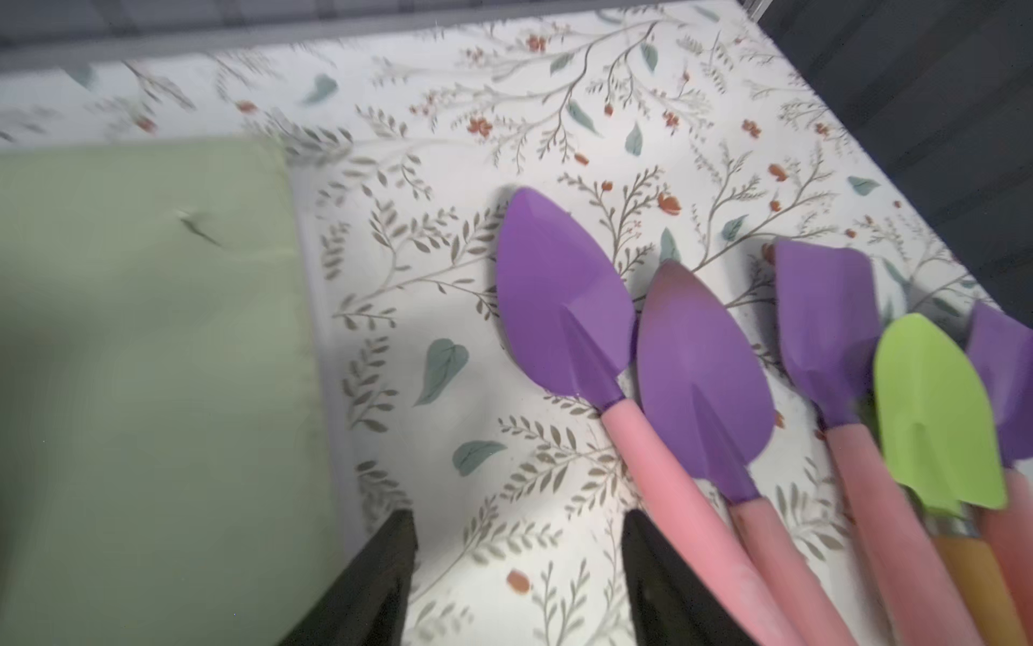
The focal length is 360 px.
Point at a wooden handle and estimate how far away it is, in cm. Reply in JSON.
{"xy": [931, 617], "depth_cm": 14.5}
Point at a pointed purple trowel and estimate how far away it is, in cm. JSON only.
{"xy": [708, 407], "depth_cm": 17.6}
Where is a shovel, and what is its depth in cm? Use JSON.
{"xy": [830, 326], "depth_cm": 20.4}
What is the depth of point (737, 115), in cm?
28.0
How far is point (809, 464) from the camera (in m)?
0.188
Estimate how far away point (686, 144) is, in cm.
25.5
